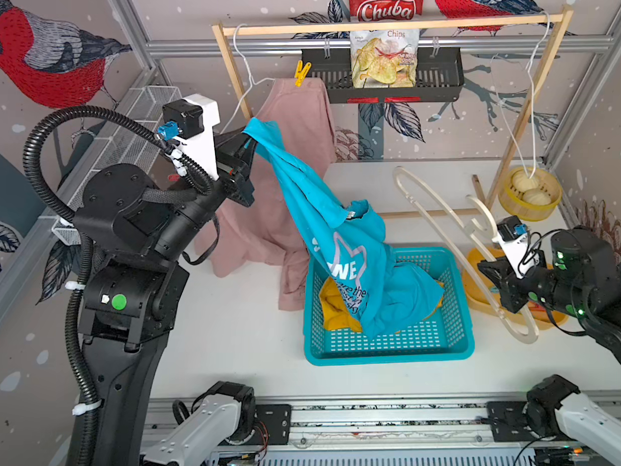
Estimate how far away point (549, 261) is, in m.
0.513
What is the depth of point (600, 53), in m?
0.967
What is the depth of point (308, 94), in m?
0.825
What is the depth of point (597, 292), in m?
0.474
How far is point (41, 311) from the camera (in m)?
0.663
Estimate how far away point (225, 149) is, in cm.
44.1
